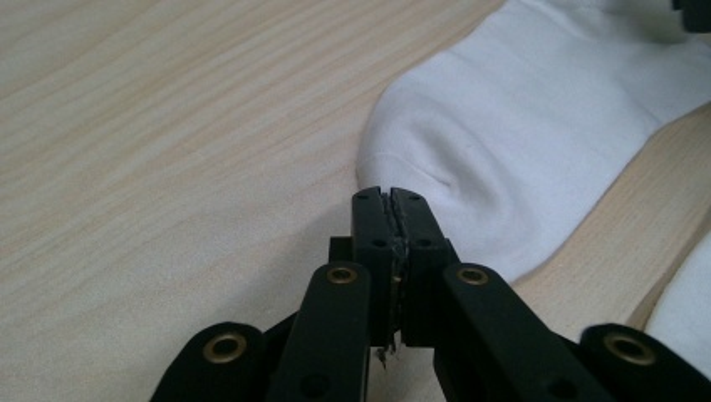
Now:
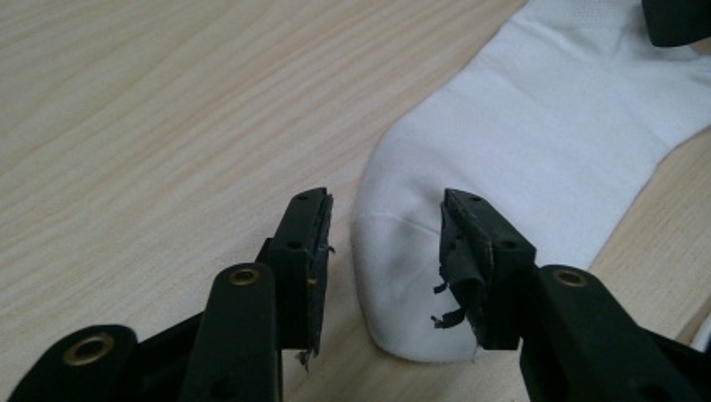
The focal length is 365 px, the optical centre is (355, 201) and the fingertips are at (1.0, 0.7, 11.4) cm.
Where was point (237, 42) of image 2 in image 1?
[210, 7]
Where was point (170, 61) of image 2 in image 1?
[137, 23]
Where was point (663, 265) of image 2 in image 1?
[629, 234]
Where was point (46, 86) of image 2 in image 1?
out of view
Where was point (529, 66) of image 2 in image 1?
[530, 37]
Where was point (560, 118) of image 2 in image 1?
[557, 88]
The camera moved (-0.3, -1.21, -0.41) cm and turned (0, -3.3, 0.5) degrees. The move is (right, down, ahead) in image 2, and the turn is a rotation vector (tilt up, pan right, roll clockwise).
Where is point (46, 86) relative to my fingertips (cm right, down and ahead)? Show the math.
Same point in image 1: out of view, so can't triangulate
Estimated depth ≈ 14.5 cm
Right of the camera = (x - centre x) × depth / focal length = (46 - 355) × 14.5 / 365 = -12.3 cm
Down from the camera = (y - centre y) × depth / focal length = (86 - 201) × 14.5 / 365 = -4.6 cm
Offset = (right, down, depth) - fingertips = (-12.3, -4.6, 14.5) - (1.0, 0.7, 11.4) = (-13.3, -5.3, 3.1) cm
Would closing now pinch that exact spot? no
